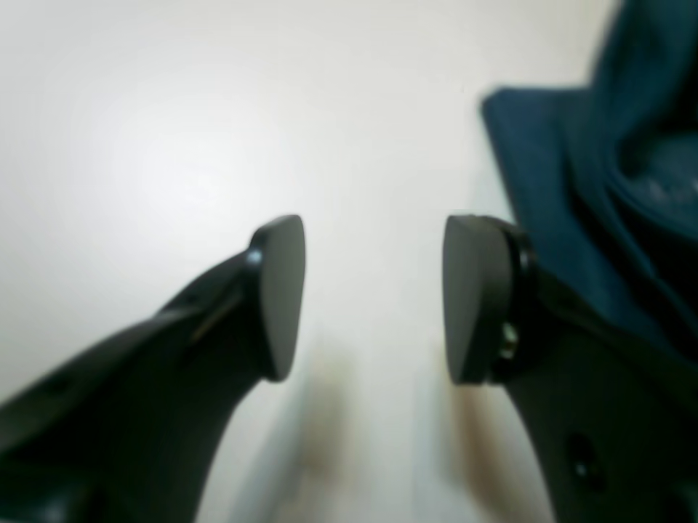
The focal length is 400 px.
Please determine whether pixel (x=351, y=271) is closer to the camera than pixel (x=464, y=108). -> yes
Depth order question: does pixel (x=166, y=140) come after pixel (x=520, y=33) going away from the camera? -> no
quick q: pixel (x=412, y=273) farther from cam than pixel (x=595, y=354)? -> yes
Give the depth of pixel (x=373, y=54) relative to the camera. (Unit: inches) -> 7.4 in
